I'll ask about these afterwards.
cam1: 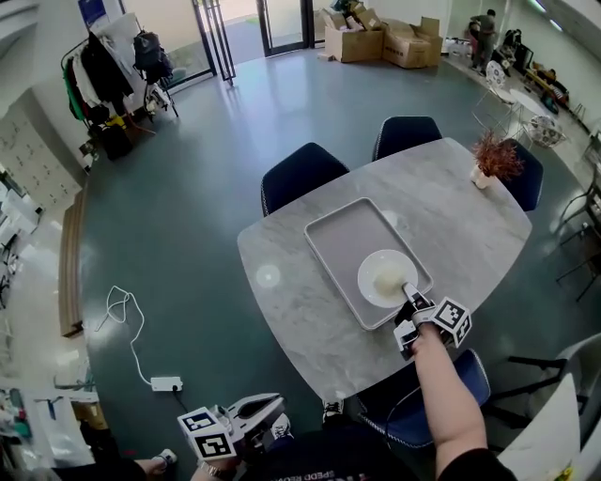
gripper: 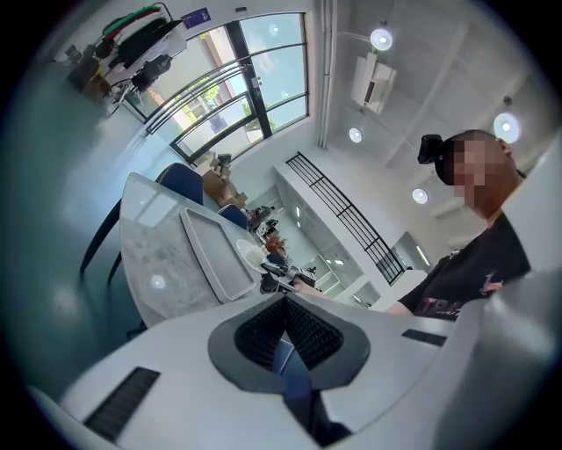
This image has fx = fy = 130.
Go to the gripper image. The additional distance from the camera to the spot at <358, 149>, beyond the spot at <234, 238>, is three hundred eighty-three centimetres.
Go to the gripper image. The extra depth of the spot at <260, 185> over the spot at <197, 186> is four hundred eighty-seven centimetres.
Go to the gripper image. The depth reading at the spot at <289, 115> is three hundred seventy-eight centimetres.
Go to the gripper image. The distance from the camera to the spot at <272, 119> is three hundred fifty-nine centimetres.
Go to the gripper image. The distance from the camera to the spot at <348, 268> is four hundred fifty centimetres.
